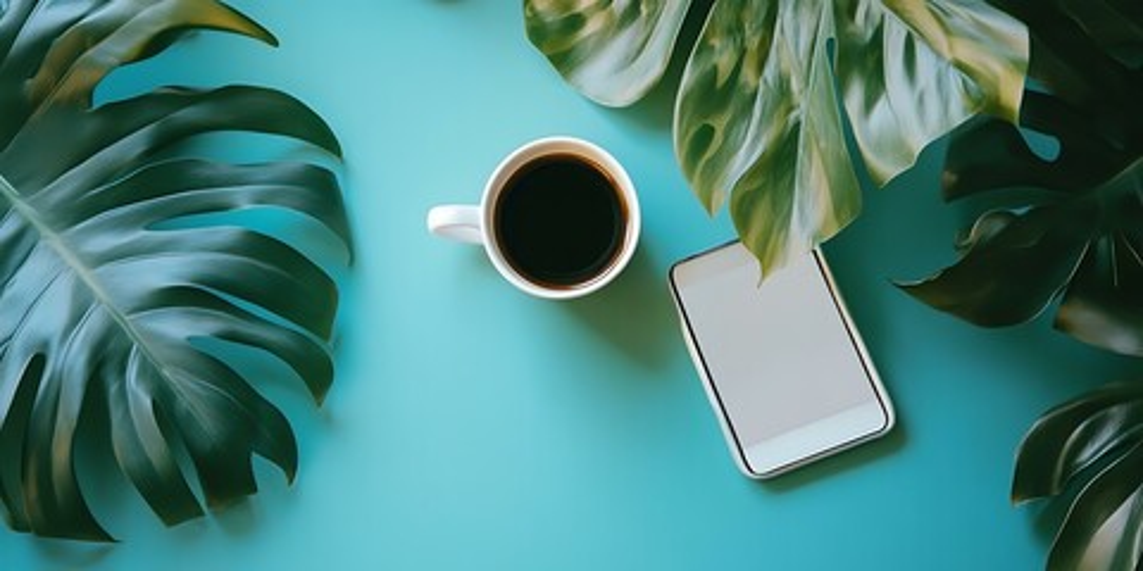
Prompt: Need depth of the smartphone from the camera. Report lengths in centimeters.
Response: Around 106.4 cm

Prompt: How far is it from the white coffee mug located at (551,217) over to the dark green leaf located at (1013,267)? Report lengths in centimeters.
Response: Around 26.0 cm

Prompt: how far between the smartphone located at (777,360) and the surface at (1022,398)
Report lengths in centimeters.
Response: Around 14.5 cm

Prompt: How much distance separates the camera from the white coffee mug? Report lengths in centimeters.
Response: Around 105.4 cm

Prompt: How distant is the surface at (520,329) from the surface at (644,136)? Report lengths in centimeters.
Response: Around 13.5 cm

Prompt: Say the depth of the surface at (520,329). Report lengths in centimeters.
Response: Around 107.7 cm

